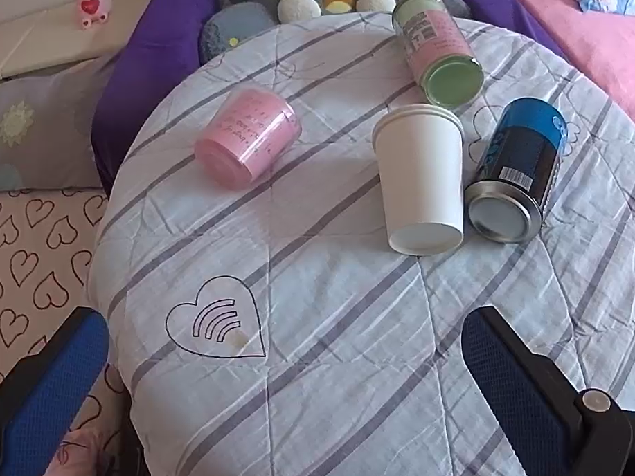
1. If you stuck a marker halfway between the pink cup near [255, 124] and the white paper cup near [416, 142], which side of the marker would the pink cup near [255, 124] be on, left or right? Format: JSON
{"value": "left"}
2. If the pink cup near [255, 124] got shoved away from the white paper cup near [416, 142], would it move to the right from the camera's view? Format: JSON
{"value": "no"}
